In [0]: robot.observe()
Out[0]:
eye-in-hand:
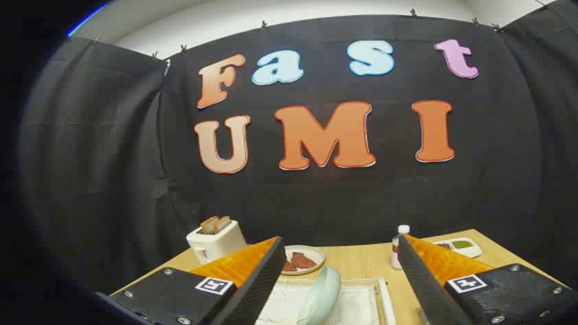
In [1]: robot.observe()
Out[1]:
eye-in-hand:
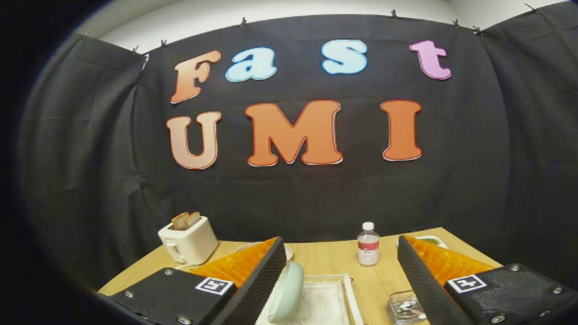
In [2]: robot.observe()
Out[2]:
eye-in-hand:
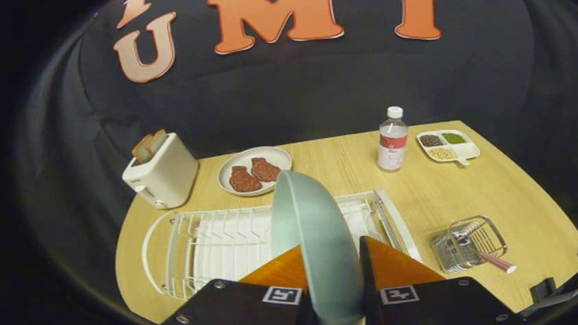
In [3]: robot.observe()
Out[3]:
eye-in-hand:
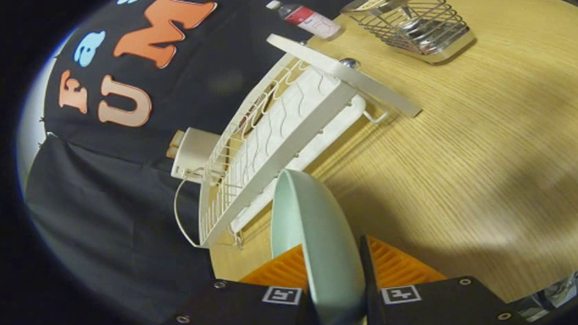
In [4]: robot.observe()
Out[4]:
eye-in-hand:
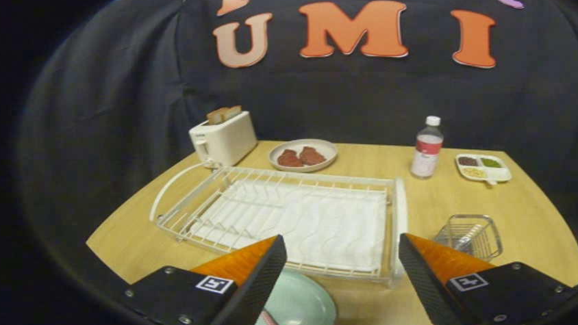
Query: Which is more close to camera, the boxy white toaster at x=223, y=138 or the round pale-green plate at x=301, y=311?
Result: the round pale-green plate
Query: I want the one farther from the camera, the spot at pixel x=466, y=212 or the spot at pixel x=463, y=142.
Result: the spot at pixel x=463, y=142
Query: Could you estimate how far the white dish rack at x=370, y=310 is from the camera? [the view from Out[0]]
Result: 375 mm
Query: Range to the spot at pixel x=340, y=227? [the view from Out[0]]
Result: 799 mm
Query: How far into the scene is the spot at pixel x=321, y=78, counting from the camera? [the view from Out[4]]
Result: 705 mm
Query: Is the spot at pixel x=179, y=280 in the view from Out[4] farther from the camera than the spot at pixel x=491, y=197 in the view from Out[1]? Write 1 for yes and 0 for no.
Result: 0
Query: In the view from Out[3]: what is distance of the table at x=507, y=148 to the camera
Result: 94 mm
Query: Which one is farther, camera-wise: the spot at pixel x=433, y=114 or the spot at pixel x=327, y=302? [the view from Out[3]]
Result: the spot at pixel x=433, y=114
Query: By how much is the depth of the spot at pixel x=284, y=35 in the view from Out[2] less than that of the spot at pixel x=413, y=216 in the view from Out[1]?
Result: 264 mm
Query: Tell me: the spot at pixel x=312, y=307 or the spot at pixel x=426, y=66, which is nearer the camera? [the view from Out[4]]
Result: the spot at pixel x=312, y=307
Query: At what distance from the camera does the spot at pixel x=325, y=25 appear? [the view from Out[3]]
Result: 398 mm
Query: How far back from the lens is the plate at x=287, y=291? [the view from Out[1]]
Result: 339 mm
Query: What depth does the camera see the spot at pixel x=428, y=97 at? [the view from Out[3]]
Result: 166 mm
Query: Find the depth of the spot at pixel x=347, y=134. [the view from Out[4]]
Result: 772 mm
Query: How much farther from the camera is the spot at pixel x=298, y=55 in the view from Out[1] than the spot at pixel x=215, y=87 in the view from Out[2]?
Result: 178 mm
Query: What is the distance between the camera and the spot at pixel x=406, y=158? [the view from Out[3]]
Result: 167 mm
